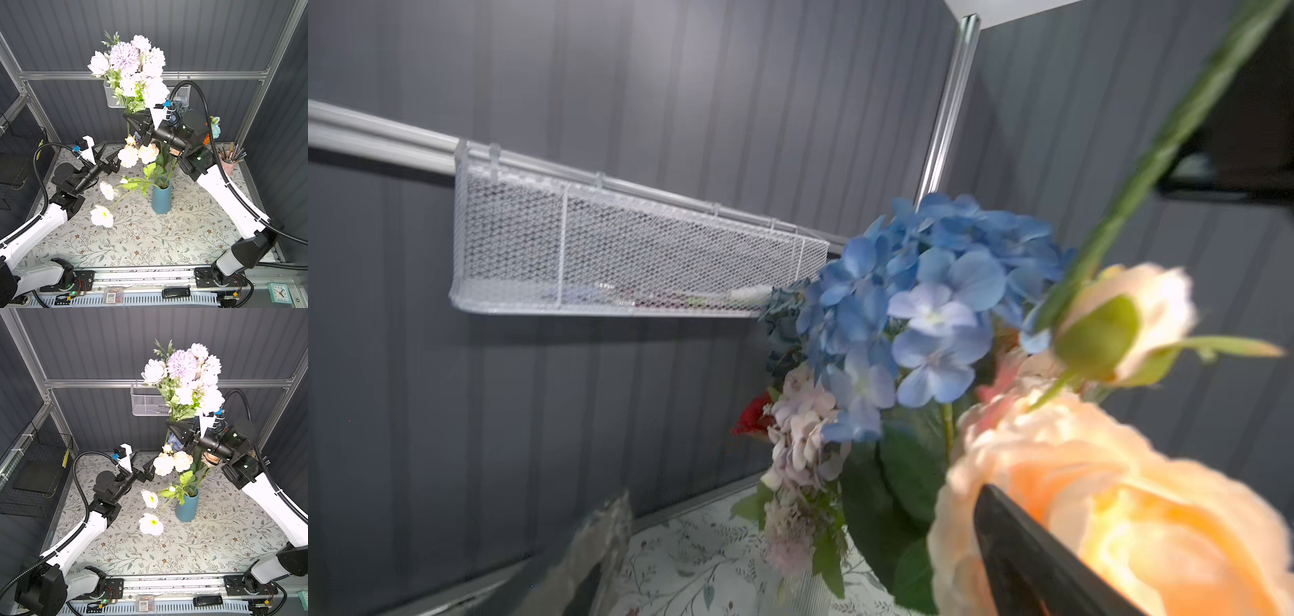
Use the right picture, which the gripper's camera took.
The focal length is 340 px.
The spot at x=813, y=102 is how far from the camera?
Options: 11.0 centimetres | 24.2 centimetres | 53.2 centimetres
53.2 centimetres
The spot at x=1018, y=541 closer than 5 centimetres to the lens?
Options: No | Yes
No
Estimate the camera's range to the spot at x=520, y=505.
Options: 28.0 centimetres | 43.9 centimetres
43.9 centimetres
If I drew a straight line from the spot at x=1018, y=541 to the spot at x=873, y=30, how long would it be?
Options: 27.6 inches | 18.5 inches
27.6 inches
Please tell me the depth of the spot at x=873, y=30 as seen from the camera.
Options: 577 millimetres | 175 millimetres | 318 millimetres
577 millimetres
